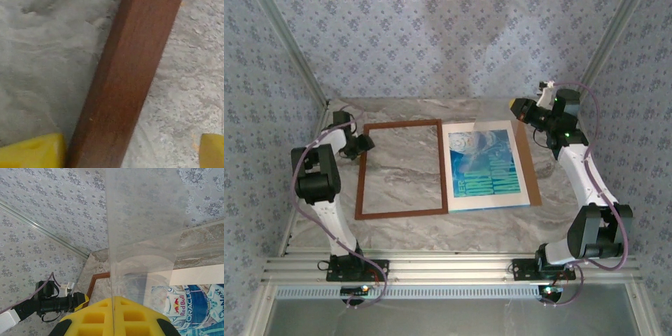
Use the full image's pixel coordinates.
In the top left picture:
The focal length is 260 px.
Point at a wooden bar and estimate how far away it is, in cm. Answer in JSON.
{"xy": [146, 24], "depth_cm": 8.8}
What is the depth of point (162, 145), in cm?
11.0
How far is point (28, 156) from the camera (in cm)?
7.2
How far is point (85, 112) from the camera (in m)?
0.092
